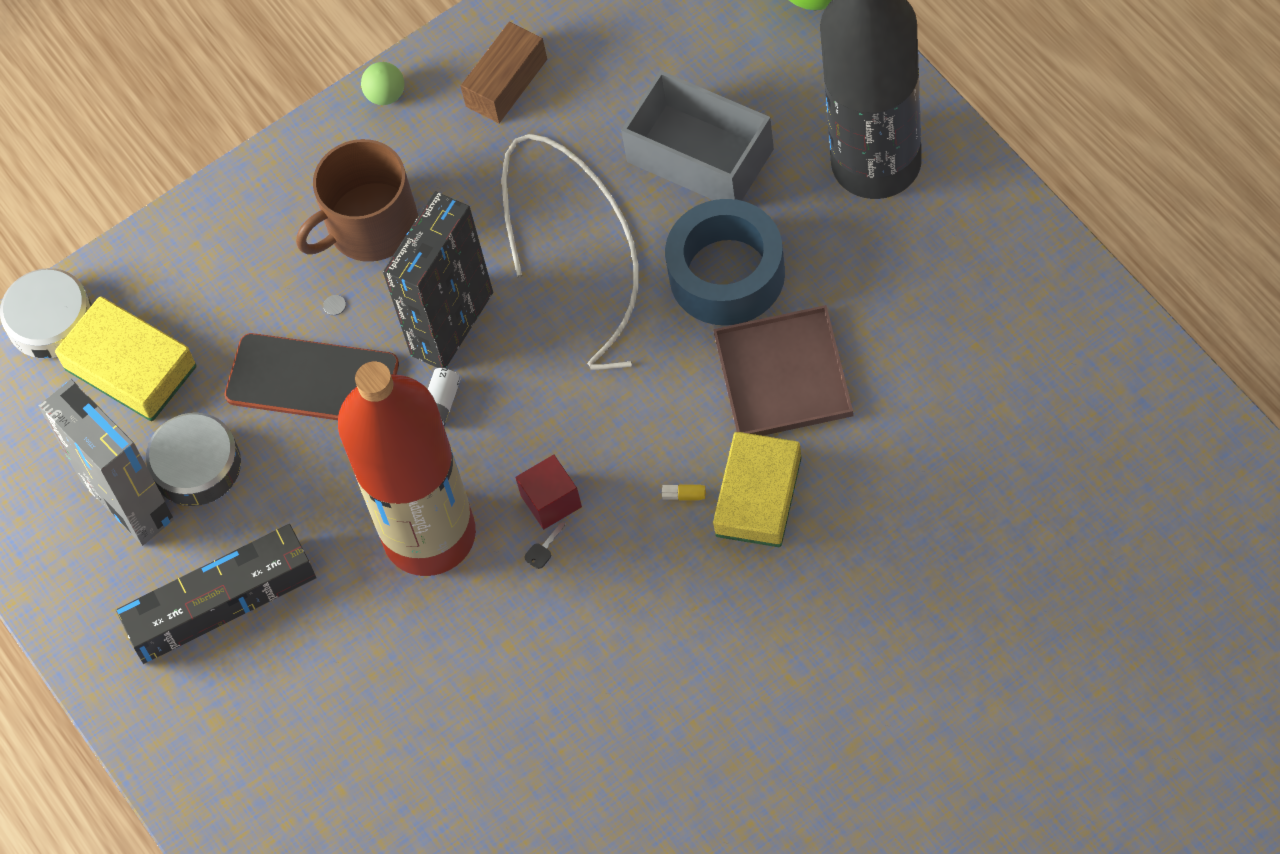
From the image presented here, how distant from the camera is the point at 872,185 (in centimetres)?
311.0

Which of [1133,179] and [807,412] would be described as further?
[1133,179]

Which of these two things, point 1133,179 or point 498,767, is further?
point 1133,179

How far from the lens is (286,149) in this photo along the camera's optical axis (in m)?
3.22

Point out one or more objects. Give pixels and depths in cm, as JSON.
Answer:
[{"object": "phone", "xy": [297, 374], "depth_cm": 309.5}]

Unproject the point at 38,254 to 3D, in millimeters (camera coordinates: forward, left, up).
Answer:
(4153, 769, 220)

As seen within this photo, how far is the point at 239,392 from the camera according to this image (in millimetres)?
3092

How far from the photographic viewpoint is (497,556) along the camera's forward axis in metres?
3.00

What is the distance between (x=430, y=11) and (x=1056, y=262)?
141.5 centimetres

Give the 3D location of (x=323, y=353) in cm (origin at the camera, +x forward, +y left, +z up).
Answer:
(310.3, 30.2, 7.0)

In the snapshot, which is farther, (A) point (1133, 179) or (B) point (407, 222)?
(A) point (1133, 179)

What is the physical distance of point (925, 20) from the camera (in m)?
4.19

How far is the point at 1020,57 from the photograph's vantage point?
414.7 centimetres

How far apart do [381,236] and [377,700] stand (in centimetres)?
46.4

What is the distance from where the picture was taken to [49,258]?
13.612 ft

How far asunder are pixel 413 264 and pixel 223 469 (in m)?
0.27

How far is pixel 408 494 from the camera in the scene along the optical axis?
2.84m

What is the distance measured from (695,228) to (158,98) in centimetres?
136.6
